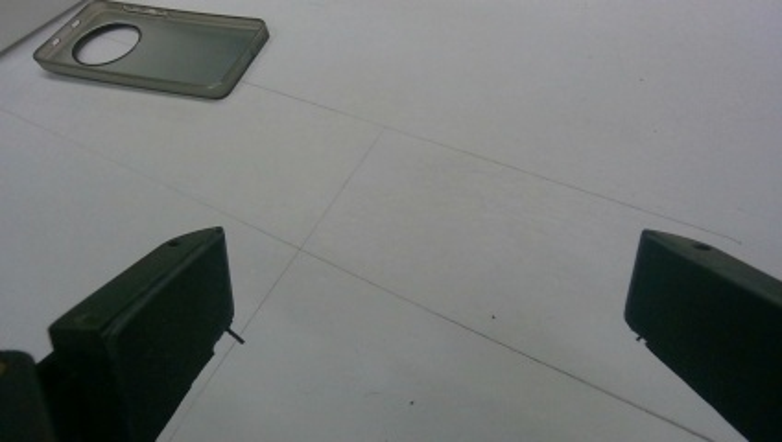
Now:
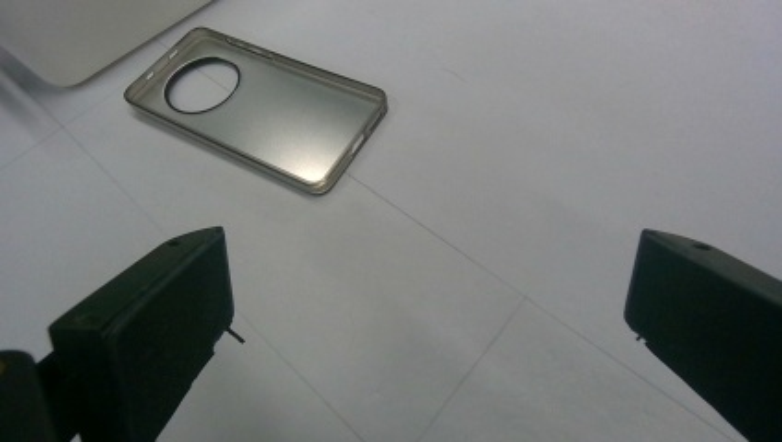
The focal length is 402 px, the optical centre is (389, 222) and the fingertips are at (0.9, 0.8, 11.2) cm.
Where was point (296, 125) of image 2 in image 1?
[193, 56]
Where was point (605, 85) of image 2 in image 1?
out of view
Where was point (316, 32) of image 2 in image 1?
out of view
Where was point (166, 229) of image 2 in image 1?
[88, 146]
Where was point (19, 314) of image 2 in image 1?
out of view
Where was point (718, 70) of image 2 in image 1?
out of view
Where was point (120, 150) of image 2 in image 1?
[37, 101]
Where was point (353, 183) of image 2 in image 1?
[248, 86]
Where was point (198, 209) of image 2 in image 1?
[115, 127]
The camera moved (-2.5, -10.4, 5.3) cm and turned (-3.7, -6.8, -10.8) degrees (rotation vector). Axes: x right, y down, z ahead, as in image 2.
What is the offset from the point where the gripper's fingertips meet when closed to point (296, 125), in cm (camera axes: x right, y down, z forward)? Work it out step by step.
In image 1: (193, 56)
Lens distortion: small
Corrected for the turn = (193, 56) rotated by (3.7, 6.8, 10.8) degrees = (280, 4)
Shift in y = 4 - 125 = -121 px
Pixels from centre = 4 - 222 = -218 px
Depth = (focal length * move down - pixels from centre * move ahead) / shift = (402 * (-10.4) - (-218) * 5.3) / (-121) = (-4180.8 - (-1155.4)) / (-121) = -3025.4 / (-121) = 25.0 cm
Right of the camera = (x - centre x) * depth / focal length = (296 - 389) * 25.0 / 402 = -5.8 cm
Down from the camera = (y - centre y) * depth / focal length = (125 - 222) * 25.0 / 402 = -6.0 cm
Offset = (right, down, depth) - fingertips = (-5.8, -6.0, 25.0) - (0.9, 0.8, 11.2) = (-6.7, -6.8, 13.8) cm
Between the fingers? no
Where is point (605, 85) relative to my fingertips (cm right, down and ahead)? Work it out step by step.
In image 1: out of view, so can't triangulate
Estimated depth: about 23.8 cm
Right of the camera: about 13.0 cm
Down from the camera: about -8.2 cm
Offset = (right, down, depth) - fingertips = (13.0, -8.2, 23.8) - (0.9, 0.8, 11.2) = (12.1, -9.0, 12.6) cm
Between the fingers? no
